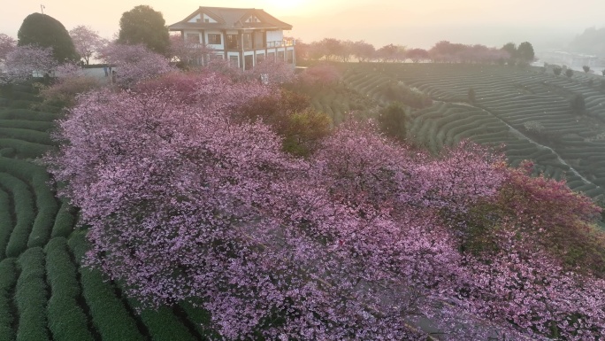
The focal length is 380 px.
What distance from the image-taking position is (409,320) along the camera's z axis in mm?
14508

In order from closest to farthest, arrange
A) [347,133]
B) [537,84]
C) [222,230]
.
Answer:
[222,230] < [347,133] < [537,84]

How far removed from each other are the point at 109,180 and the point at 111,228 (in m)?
2.25

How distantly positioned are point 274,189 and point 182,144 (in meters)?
5.37

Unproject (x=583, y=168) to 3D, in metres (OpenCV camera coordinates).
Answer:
(35.54, -0.22, 48.47)

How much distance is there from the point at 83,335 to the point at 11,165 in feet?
61.3

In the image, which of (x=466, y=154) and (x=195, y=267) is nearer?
(x=195, y=267)

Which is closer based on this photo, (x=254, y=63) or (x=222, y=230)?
(x=222, y=230)

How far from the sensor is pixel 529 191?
23.5 meters

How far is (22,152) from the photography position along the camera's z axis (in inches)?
1143

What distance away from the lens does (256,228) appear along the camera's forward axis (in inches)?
673

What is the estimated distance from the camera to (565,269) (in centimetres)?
1850

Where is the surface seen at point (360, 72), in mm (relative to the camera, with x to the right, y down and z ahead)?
(11375, -19277, 75188)

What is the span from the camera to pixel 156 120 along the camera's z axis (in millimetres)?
22641

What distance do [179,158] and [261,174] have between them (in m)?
4.36

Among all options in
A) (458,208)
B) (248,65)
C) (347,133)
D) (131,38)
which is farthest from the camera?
(248,65)

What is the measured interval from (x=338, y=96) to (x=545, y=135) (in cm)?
2995

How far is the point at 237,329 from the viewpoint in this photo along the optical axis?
14.1 metres

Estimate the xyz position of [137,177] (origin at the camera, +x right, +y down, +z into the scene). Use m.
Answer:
(-7.48, 0.32, 17.36)

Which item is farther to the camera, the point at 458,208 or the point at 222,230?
the point at 458,208

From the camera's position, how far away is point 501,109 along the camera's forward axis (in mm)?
61656

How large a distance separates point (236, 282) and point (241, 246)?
5.30ft

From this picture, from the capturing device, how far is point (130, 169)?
17.6 meters
